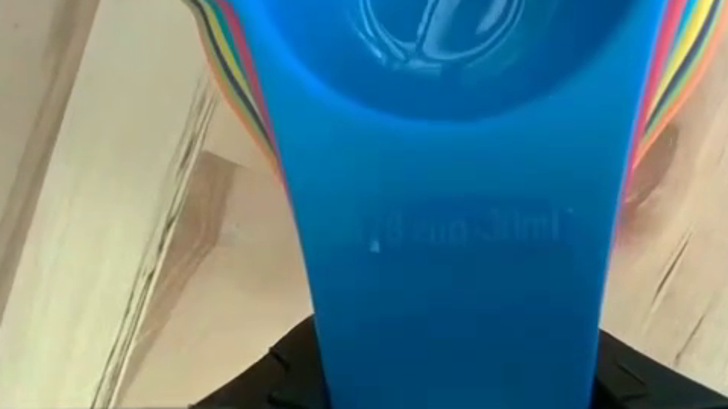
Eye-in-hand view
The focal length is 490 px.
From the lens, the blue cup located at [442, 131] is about 2.2 in away.
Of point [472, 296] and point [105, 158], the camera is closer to point [472, 296].
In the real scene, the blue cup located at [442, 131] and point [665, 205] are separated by 3.7 in, point to point.
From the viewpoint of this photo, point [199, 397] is 5.8 in away.
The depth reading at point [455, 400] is 2.5 in.
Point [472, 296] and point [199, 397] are 4.6 in apart.
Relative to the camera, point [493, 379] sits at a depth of 2.4 in.
